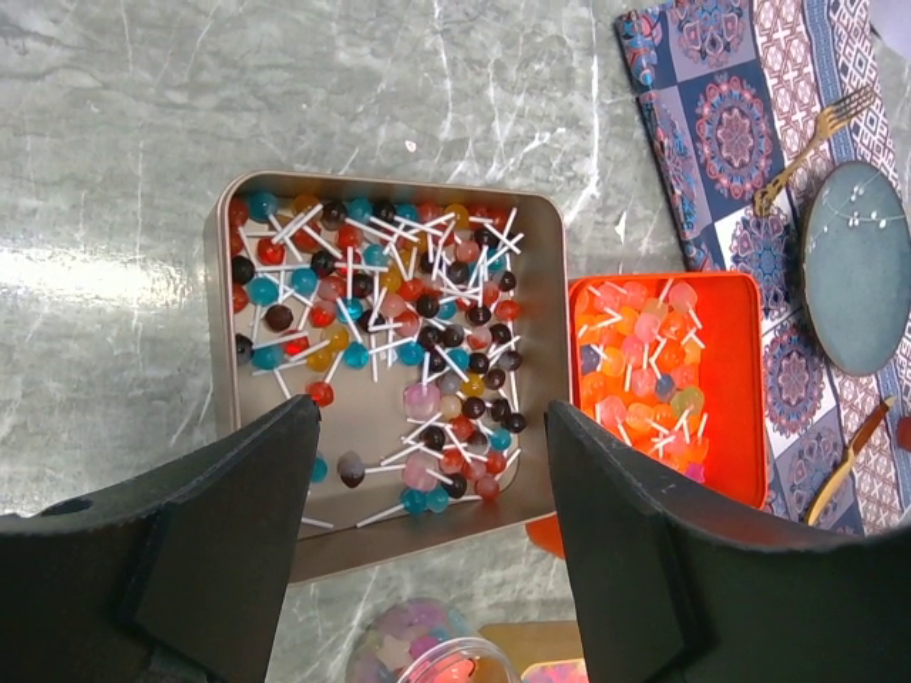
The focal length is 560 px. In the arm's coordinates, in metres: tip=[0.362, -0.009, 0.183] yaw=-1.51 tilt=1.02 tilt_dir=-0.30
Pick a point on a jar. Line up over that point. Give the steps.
Jar: at (419, 641)
Where the gripper would land: (285, 388)
Offset right in the picture ≈ 0.069 m
Offset up in the picture ≈ -0.138 m
Picture right, in the arm's axes = (cos(yaw), sin(yaw)) = (cos(-1.51), sin(-1.51)) = (0.061, -0.998)
Picture up, in the arm's axes = (-sin(yaw), cos(yaw)) = (0.998, 0.061)
Move = offset right × picture right + offset up × picture up = 0.069 × (0.061, -0.998) + (-0.138) × (0.998, 0.061) = (-0.134, -0.077) m
New position = tip + move = (0.362, -0.009) + (-0.134, -0.077) = (0.228, -0.086) m
Distance to move = √((-0.134)² + (-0.077)²) = 0.155 m
Lined up to begin with (within 0.02 m)? 0.155 ≥ 0.02, so no
